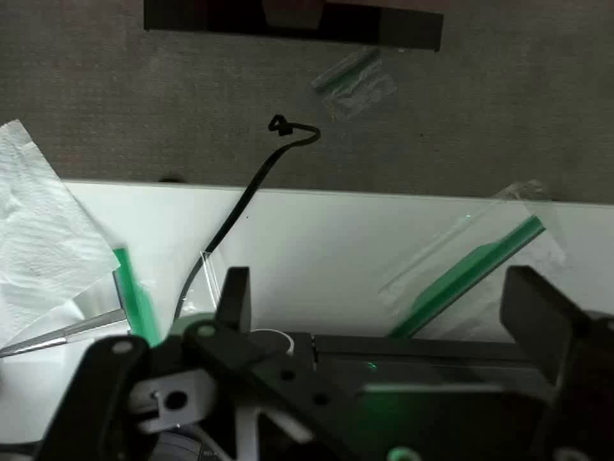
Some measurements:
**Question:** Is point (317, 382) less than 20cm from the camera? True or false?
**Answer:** True

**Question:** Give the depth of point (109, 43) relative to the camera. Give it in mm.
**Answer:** About 1109mm

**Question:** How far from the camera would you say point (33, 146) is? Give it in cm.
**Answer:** About 38.1cm

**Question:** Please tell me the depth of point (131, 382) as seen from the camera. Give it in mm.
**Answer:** About 96mm

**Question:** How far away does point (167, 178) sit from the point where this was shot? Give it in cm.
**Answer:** About 118.4cm

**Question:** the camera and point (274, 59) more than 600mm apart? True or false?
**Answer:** True

